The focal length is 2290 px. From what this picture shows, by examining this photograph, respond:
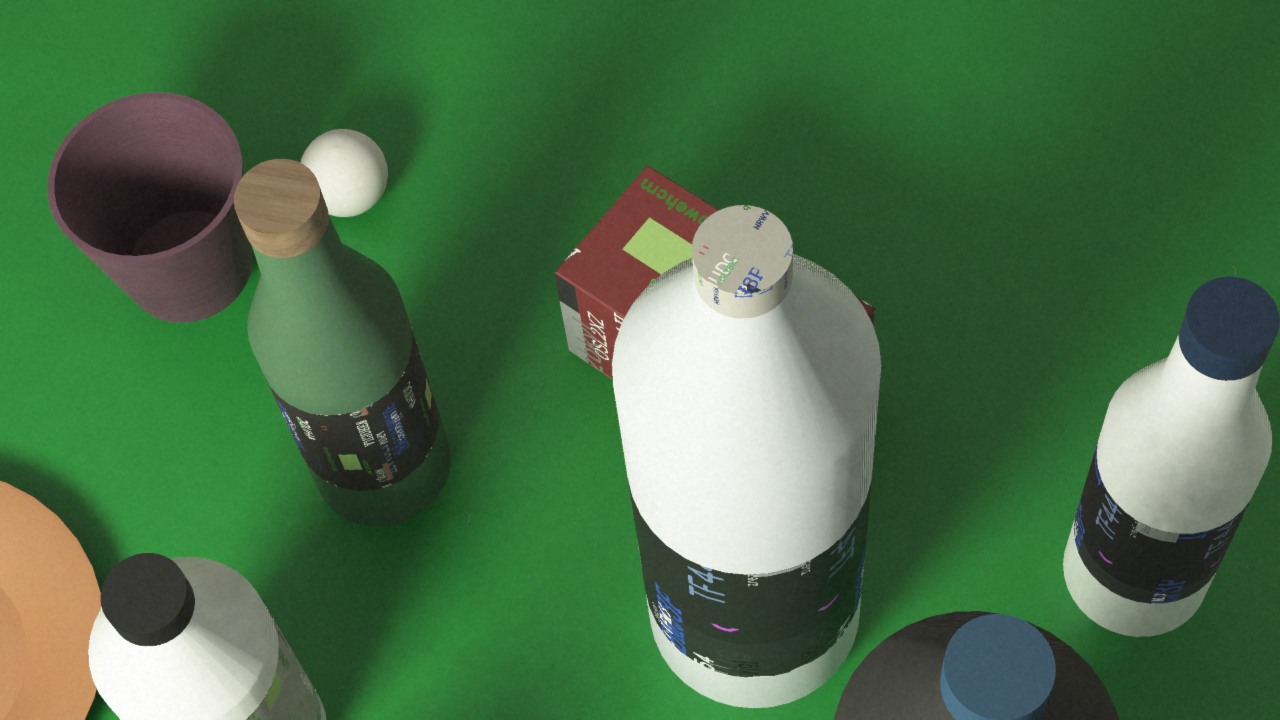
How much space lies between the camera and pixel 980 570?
96.0 cm

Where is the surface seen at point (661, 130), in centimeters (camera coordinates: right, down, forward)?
(1.0, -10.6, 106.4)

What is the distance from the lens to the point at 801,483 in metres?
0.736

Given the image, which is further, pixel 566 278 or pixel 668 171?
pixel 668 171

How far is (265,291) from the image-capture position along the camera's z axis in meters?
0.838

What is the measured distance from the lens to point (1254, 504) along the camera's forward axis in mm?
966

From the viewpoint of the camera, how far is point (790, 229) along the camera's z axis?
3.402 ft

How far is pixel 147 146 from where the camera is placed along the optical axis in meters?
1.015

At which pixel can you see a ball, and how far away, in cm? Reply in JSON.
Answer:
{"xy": [347, 171], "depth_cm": 102.0}

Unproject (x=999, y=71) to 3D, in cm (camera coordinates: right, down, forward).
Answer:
(16.7, -13.4, 106.7)

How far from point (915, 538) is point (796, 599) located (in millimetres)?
149

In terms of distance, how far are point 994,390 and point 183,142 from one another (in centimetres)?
37.3

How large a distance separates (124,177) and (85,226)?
3.4cm

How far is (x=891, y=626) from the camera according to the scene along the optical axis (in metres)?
0.952

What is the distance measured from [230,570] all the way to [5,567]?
0.176m

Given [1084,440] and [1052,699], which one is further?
[1084,440]

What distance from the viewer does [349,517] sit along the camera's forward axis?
3.221ft

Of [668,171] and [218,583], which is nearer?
[218,583]
